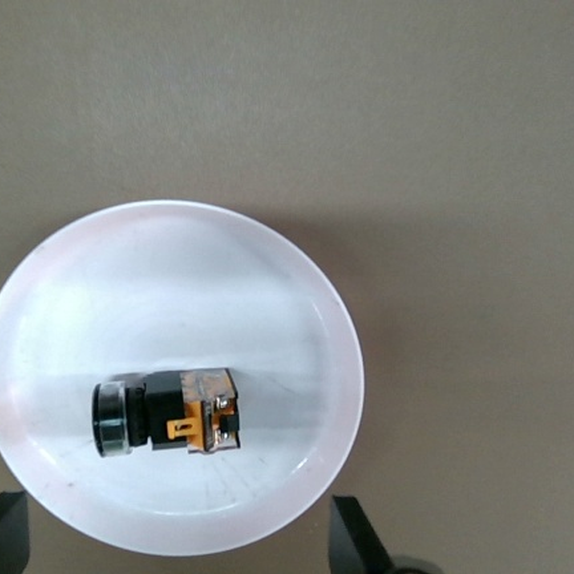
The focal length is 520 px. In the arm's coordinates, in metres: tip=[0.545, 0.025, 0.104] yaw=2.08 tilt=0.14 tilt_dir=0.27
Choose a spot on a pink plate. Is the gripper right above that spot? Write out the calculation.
Pink plate: at (172, 312)
Going straight down, the gripper lands at: (197, 413)
Gap right in the image ≈ -0.014 m
Gap up in the image ≈ 0.037 m
Image right, in the arm's axes = (cos(yaw), sin(yaw)) = (cos(2.08), sin(2.08)) = (-0.487, 0.873)
Image up, in the arm's axes = (-sin(yaw), cos(yaw)) = (-0.873, -0.487)
Move = gap right · image right + gap up · image up = -0.014 · (-0.487, 0.873) + 0.037 · (-0.873, -0.487) = (-0.025, -0.030) m
Goal = tip + move = (0.545, 0.025) + (-0.025, -0.030) = (0.520, -0.005) m
Length of the move = √((-0.025)² + (-0.030)²) = 0.039 m
Lined up (within 0.02 m)? 0.039 ≥ 0.02, so no
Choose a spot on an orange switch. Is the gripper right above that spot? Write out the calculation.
Orange switch: at (168, 413)
Going straight down, the gripper lands at: (197, 413)
Gap right in the image ≈ -0.013 m
Gap up in the image ≈ -0.001 m
Image right, in the arm's axes = (cos(yaw), sin(yaw)) = (cos(2.08), sin(2.08)) = (-0.487, 0.873)
Image up, in the arm's axes = (-sin(yaw), cos(yaw)) = (-0.873, -0.487)
Move = gap right · image right + gap up · image up = -0.013 · (-0.487, 0.873) + (-0.001) · (-0.873, -0.487) = (0.007, -0.011) m
Goal = tip + move = (0.545, 0.025) + (0.007, -0.011) = (0.552, 0.014) m
Length of the move = √(0.007² + (-0.011)²) = 0.013 m
Lined up (within 0.02 m)? 0.013 < 0.02, so yes
